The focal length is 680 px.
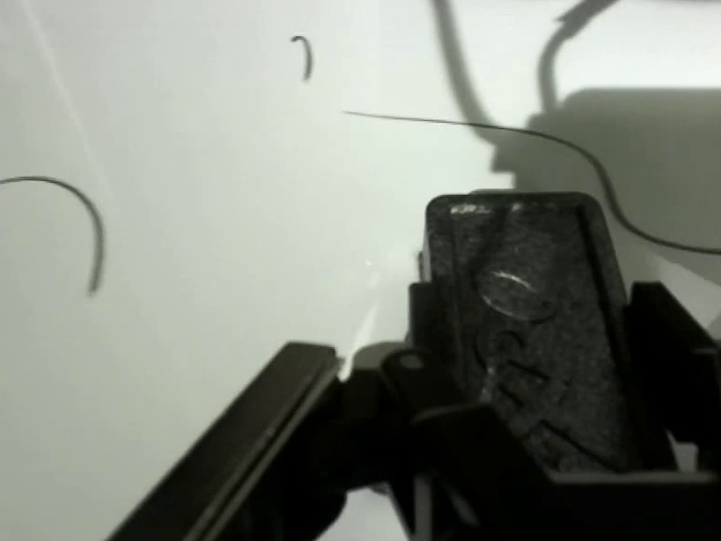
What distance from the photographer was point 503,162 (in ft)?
0.805

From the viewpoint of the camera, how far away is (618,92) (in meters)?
0.267

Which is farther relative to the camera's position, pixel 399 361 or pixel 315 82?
pixel 315 82

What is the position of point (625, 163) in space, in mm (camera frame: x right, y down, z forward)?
(97, -39, 241)

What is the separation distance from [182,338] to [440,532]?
13.2 cm

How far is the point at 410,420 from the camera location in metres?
0.105

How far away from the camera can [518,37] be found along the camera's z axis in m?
0.296

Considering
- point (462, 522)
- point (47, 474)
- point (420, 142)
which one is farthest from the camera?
point (420, 142)

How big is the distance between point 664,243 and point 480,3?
161 mm

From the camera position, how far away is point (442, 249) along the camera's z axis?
0.555 feet

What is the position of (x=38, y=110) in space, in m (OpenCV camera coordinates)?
(-0.126, -0.063, 0.278)

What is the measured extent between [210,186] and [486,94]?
0.378ft

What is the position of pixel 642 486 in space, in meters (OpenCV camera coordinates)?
(0.040, 0.030, 0.092)

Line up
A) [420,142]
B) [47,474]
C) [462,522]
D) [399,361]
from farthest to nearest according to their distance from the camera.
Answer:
[420,142] > [47,474] > [399,361] > [462,522]

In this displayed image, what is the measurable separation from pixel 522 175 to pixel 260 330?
10.8 centimetres

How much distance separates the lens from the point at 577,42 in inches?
11.50

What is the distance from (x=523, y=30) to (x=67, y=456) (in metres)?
0.245

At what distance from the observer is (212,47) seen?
0.301 metres

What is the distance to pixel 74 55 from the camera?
0.300 meters

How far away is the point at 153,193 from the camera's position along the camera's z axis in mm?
245

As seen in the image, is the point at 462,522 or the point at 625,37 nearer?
the point at 462,522

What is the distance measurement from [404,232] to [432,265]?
0.201 ft
